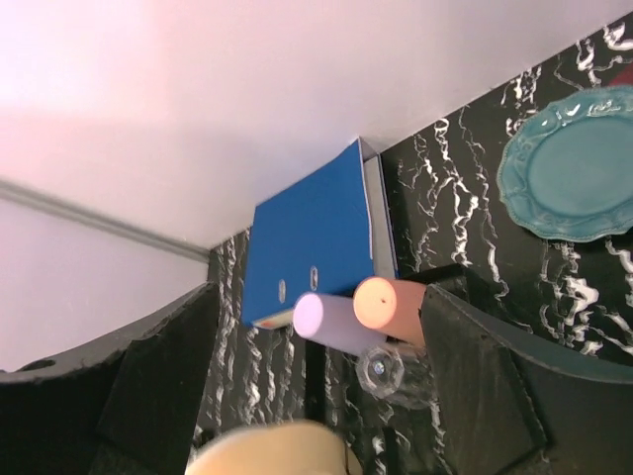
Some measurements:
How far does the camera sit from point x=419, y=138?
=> Around 700 mm.
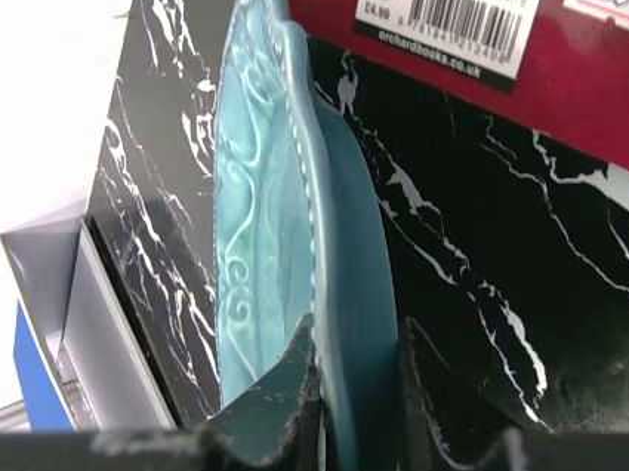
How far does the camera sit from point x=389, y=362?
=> Around 112 mm.
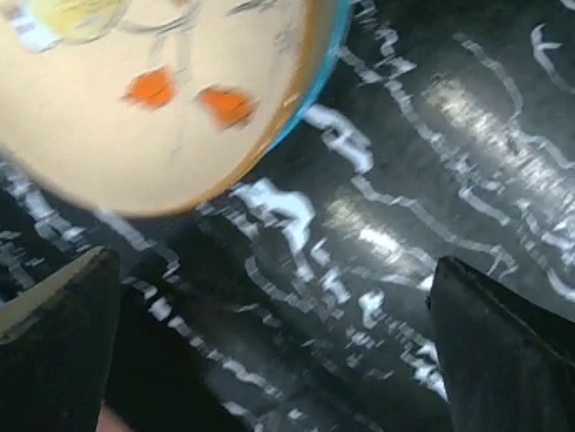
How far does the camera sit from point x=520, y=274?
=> Around 265 mm.
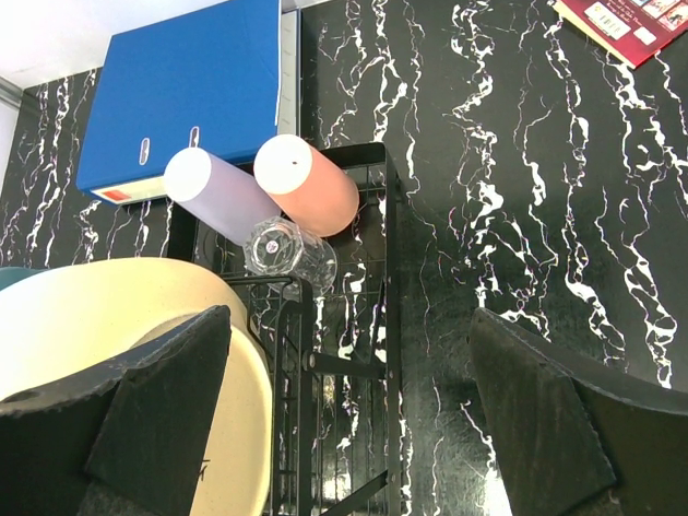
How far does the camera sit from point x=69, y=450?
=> Around 67 mm.
